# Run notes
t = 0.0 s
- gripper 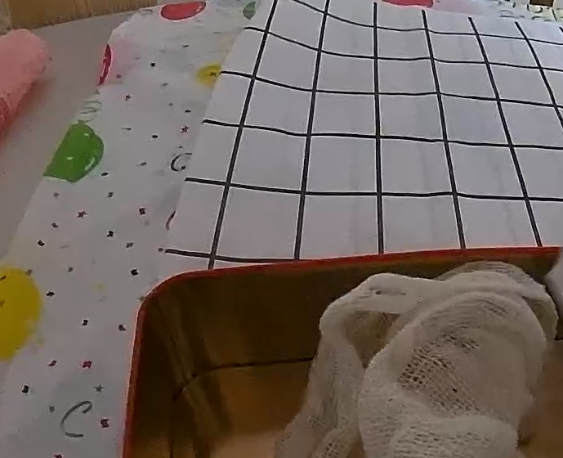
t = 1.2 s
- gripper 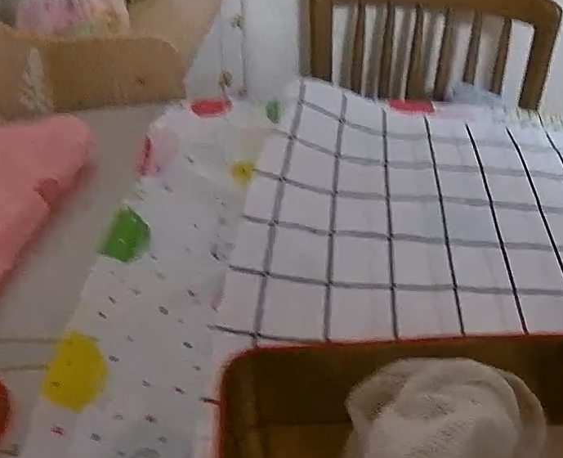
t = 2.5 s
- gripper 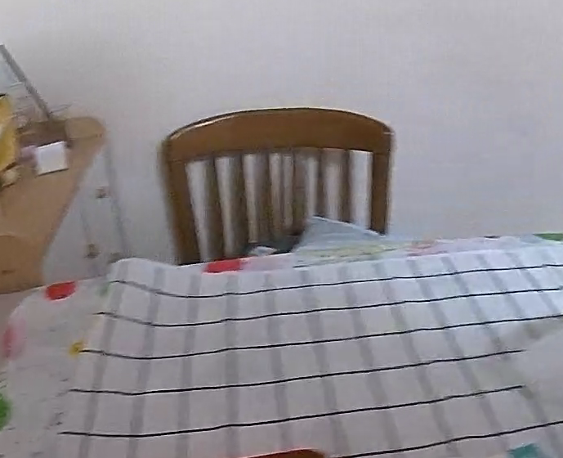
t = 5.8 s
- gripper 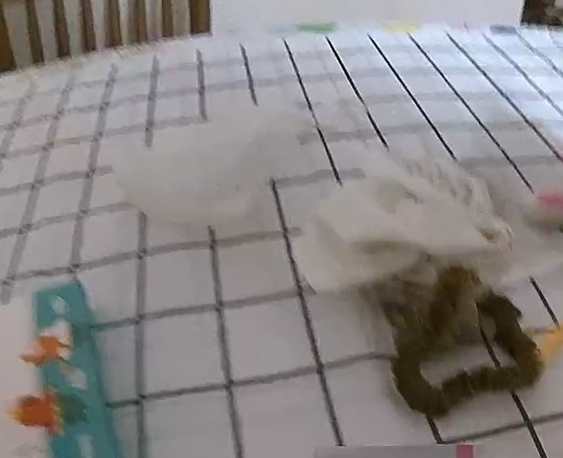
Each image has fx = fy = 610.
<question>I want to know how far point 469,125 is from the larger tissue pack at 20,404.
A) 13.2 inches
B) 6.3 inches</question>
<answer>A</answer>
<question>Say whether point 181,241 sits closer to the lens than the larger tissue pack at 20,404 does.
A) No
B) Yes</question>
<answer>A</answer>
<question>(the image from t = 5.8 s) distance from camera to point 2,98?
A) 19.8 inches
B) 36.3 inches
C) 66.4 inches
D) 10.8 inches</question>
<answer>A</answer>
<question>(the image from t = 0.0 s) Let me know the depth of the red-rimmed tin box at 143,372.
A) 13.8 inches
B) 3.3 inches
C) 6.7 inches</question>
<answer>C</answer>
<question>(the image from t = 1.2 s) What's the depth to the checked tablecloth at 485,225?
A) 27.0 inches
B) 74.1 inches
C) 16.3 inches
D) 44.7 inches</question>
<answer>C</answer>
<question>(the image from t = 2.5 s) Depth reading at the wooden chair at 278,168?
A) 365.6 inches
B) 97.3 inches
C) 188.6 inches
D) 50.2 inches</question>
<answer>D</answer>
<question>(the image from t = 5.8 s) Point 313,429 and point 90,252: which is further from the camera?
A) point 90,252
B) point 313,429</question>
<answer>A</answer>
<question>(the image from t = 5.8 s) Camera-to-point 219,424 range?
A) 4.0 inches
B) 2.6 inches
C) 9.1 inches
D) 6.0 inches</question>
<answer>C</answer>
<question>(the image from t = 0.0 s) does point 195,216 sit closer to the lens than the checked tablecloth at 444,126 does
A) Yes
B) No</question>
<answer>A</answer>
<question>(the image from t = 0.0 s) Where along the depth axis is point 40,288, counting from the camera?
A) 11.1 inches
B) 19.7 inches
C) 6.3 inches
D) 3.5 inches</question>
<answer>A</answer>
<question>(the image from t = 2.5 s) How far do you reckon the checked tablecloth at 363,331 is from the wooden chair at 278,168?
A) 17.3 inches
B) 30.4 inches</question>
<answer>B</answer>
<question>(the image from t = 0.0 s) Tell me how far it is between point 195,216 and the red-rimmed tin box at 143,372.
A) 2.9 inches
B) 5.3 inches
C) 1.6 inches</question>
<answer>B</answer>
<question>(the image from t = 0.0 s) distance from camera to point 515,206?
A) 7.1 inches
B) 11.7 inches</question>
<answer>B</answer>
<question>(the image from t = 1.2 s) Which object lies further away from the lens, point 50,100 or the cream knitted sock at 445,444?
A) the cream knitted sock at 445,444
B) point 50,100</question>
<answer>B</answer>
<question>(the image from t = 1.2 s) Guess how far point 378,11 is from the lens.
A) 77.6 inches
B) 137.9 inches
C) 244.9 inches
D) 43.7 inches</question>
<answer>D</answer>
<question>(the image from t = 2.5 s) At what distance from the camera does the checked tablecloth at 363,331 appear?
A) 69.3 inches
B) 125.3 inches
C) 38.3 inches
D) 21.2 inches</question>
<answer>D</answer>
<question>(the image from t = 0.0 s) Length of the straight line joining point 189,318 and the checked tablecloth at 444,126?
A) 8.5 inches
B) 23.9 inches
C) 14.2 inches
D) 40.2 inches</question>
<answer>A</answer>
